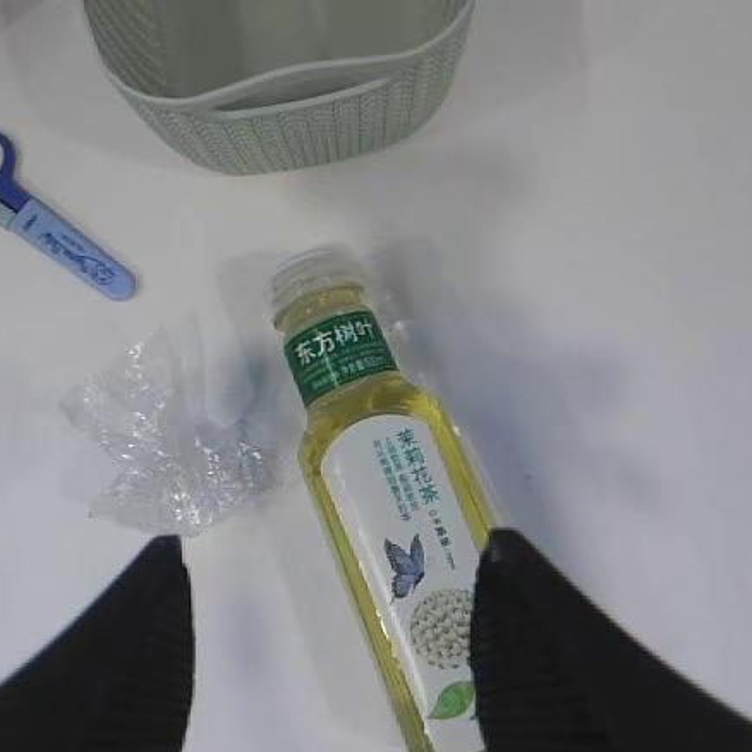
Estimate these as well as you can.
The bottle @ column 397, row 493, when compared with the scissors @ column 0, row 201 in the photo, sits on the right.
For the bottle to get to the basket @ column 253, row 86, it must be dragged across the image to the left.
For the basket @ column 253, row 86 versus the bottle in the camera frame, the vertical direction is up.
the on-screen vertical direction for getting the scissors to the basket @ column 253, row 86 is up
